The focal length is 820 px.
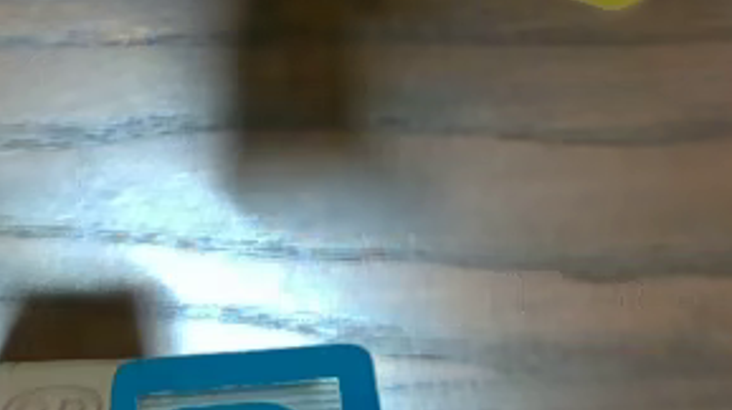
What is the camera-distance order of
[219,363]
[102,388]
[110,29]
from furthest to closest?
[102,388] > [110,29] > [219,363]

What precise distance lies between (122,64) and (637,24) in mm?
81

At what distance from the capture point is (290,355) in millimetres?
90

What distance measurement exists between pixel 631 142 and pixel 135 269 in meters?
0.087

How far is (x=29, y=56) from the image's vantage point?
0.126 meters

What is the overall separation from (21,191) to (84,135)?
1.6 centimetres

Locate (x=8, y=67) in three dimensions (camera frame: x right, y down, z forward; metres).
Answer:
(-0.058, -0.023, 0.126)

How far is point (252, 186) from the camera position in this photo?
0.458 feet

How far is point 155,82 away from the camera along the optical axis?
0.130m

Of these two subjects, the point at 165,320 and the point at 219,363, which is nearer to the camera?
the point at 219,363

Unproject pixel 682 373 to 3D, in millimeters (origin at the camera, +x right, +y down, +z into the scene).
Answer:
(58, 31, 165)

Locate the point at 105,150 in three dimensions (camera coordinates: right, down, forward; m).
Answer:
(-0.044, -0.009, 0.134)

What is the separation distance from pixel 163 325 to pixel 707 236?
97mm

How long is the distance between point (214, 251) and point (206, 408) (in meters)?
0.061

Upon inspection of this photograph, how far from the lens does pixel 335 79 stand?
0.133 metres

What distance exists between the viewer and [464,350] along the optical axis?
0.520ft

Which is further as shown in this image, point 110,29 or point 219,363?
point 110,29

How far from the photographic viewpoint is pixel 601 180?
14.6 centimetres

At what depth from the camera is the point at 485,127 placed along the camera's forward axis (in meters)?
0.140

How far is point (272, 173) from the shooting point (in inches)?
5.48

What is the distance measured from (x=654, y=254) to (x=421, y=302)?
4.1cm

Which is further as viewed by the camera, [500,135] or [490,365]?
[490,365]

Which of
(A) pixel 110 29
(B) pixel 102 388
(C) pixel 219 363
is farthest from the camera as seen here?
(B) pixel 102 388
